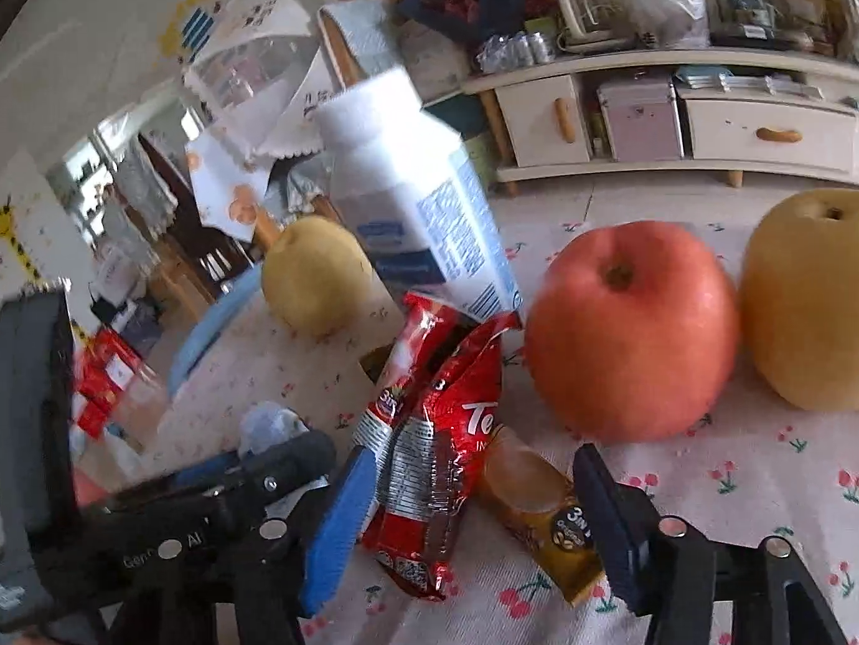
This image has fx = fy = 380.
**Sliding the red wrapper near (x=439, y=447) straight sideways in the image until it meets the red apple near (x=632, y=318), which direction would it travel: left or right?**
right

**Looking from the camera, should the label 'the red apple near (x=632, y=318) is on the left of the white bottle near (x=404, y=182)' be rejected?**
yes

